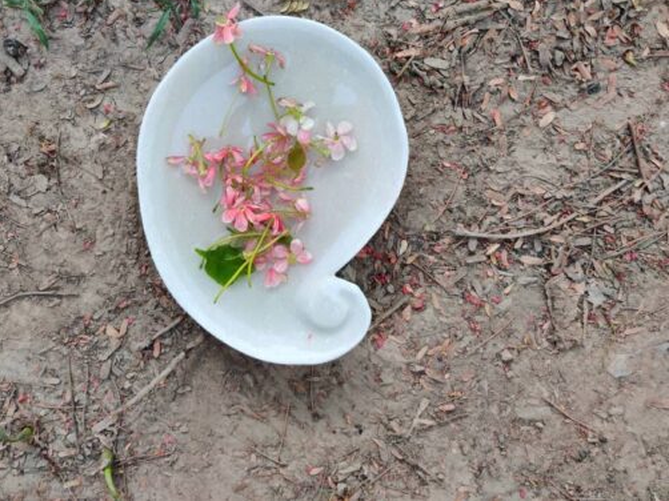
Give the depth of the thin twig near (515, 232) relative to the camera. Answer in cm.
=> 81.3cm
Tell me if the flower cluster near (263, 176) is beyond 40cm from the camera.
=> Yes
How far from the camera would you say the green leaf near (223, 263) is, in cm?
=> 79.8cm
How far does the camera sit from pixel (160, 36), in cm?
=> 81.5cm
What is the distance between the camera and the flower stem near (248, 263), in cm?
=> 78.4cm
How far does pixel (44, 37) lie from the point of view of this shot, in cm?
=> 81.2cm
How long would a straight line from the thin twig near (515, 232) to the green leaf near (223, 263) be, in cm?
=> 20.0cm
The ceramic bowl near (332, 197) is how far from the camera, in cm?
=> 80.2cm
